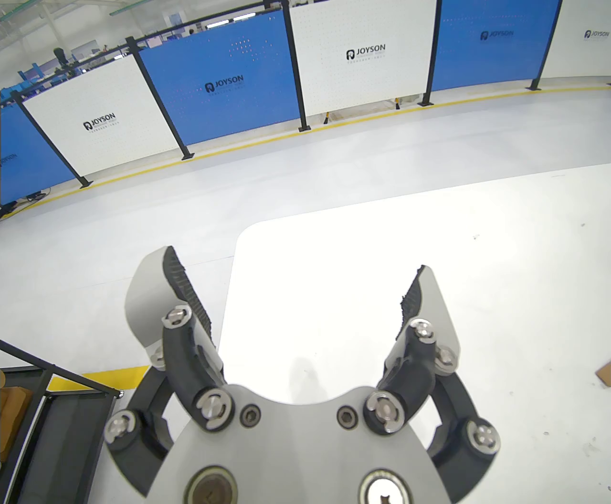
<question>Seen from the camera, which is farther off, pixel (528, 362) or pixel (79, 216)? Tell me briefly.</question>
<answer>pixel (79, 216)</answer>
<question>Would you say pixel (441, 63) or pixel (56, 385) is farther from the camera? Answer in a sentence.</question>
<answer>That would be pixel (441, 63).</answer>
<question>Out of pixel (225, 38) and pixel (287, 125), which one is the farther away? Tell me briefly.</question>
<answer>Pixel (287, 125), I'd say.</answer>
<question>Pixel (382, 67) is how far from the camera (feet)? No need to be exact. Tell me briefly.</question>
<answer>About 7 feet from the camera.</answer>
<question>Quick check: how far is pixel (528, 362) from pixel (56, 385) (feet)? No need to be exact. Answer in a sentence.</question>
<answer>The distance is about 5 feet.</answer>
